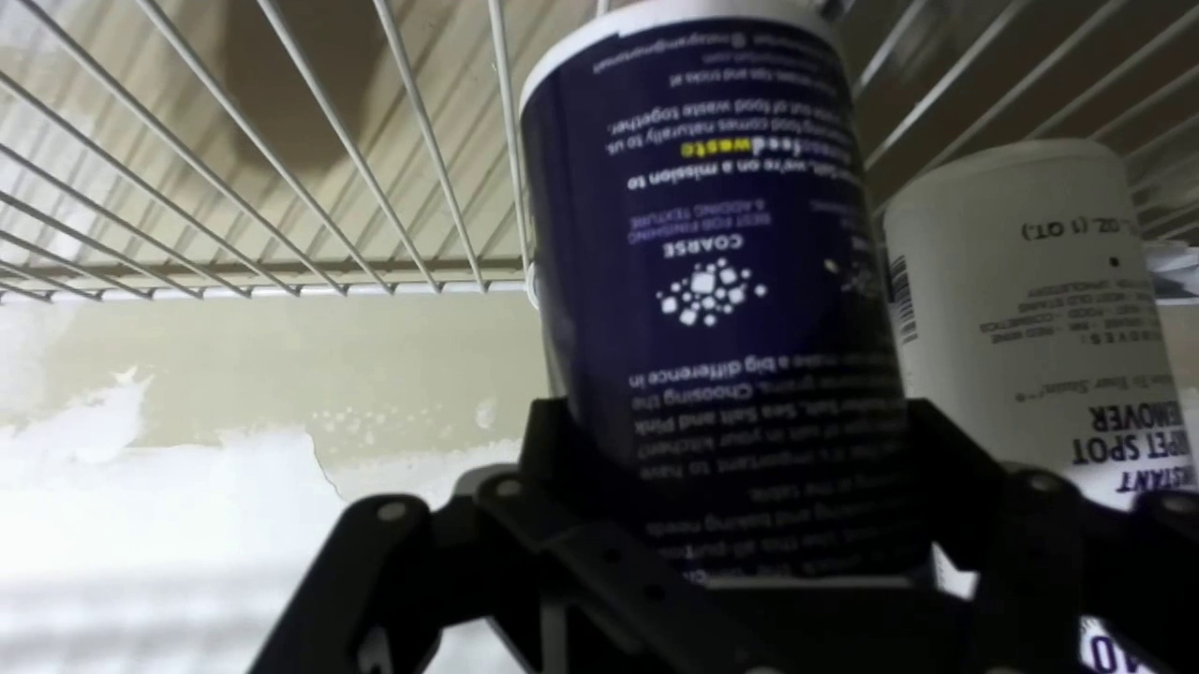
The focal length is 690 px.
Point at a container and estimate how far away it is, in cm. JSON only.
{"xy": [722, 344], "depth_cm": 12.5}
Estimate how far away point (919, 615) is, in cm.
8.9
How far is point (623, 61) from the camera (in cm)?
13.7
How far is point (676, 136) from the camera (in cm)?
13.2
